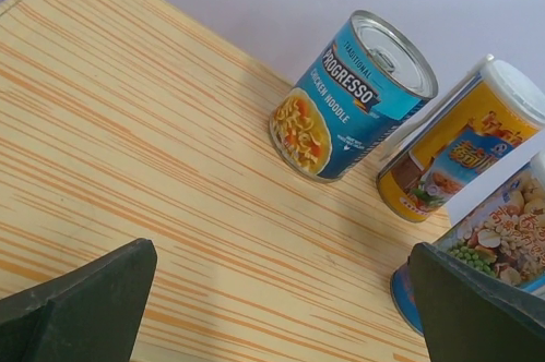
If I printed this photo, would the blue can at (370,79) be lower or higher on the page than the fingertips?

Higher.

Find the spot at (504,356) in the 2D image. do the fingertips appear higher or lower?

Higher.

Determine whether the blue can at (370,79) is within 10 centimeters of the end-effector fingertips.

No.

